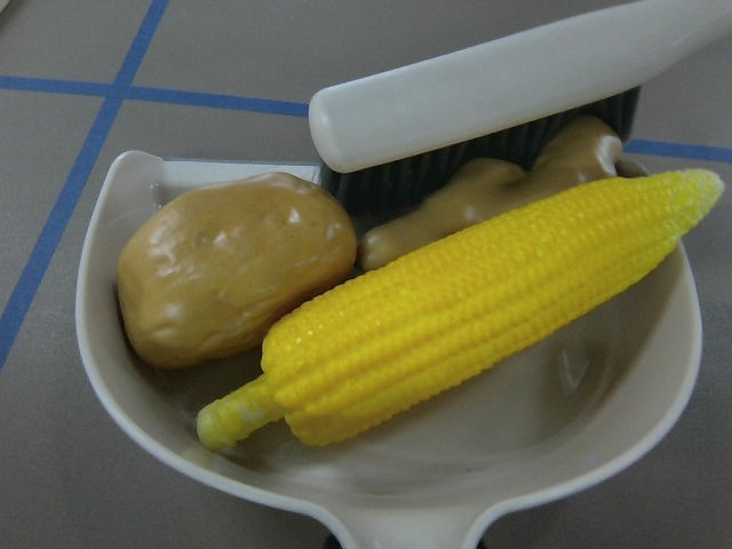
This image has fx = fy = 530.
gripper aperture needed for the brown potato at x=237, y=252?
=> Around 5.7 centimetres
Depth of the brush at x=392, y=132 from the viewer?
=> Around 18.4 centimetres
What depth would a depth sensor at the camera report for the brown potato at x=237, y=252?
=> Around 18.2 centimetres
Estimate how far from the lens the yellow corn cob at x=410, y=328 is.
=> Around 16.9 centimetres
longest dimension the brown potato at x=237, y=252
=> Around 8.6 centimetres
